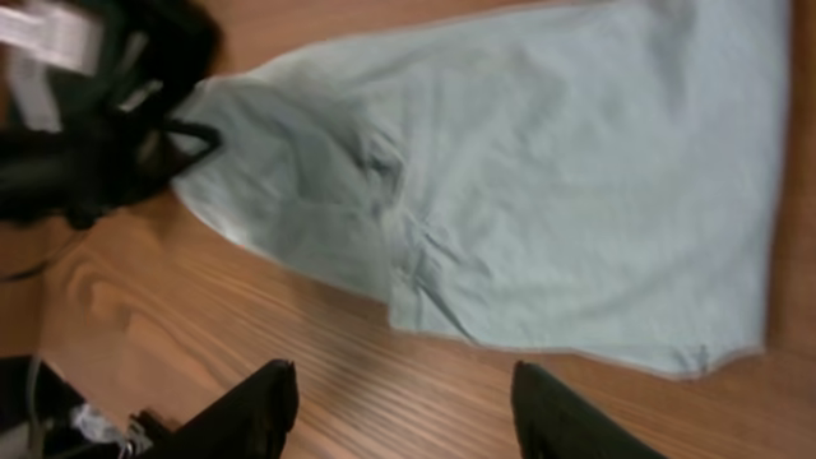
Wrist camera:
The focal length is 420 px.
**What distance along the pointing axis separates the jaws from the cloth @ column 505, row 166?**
About 20.3 cm.

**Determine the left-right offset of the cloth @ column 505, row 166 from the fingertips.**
Close to 6.8 cm to the right.

